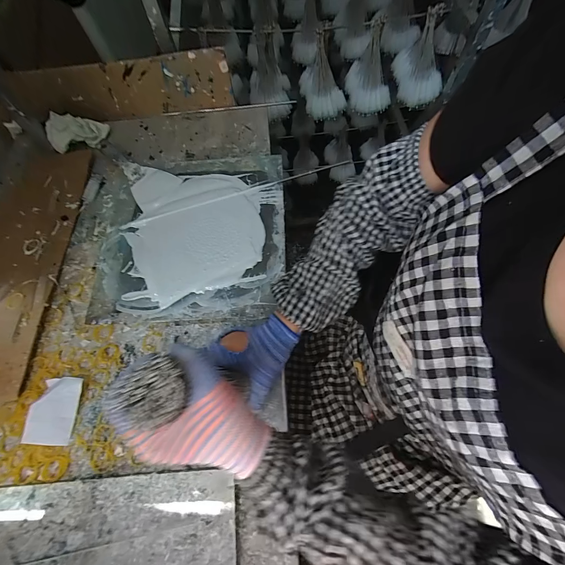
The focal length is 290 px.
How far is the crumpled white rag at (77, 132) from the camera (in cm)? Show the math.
Endpoints: (45, 122), (106, 138)
Actual size ≈ 13.5 cm
Size in the image = √((106 − 45)² + (138 − 122)²) = 63 px
Distance from the camera = focal length × actual size / size in the image = 290 × 13.5 / 63 = 62.1 cm
